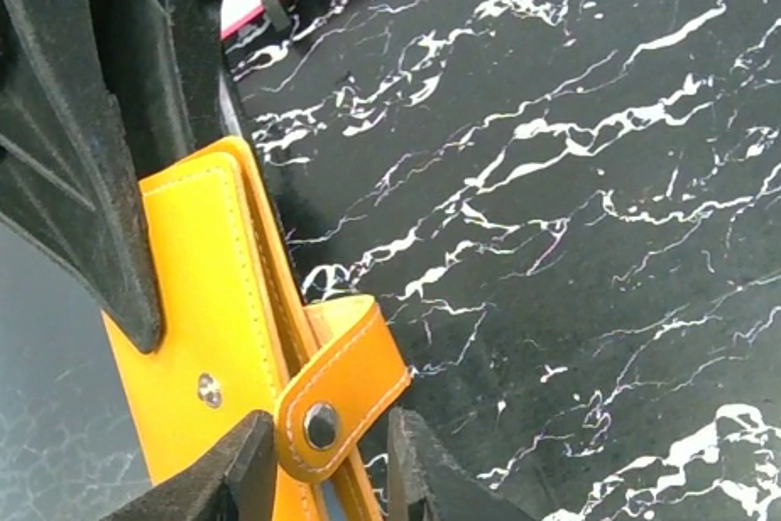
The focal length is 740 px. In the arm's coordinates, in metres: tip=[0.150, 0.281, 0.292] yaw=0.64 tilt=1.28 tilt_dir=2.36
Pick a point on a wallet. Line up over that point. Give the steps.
Wallet: at (262, 352)
Where the gripper would land: (371, 445)
Error right in the picture: about -0.014 m
Error up in the picture: about 0.017 m
Picture right, in the arm's axes = (cos(yaw), sin(yaw)) = (cos(0.64), sin(0.64)) = (0.802, 0.597)
Picture up, in the arm's axes = (-sin(yaw), cos(yaw)) = (-0.597, 0.802)
Move = error right * picture right + error up * picture up = -0.014 * (0.802, 0.597) + 0.017 * (-0.597, 0.802) = (-0.021, 0.005) m
Goal = tip + move = (0.150, 0.281) + (-0.021, 0.005) = (0.129, 0.286) m
Distance to move = sqrt((-0.021)^2 + 0.005^2) = 0.022 m
Already lined up (within 0.02 m)? 0.022 >= 0.02, so no
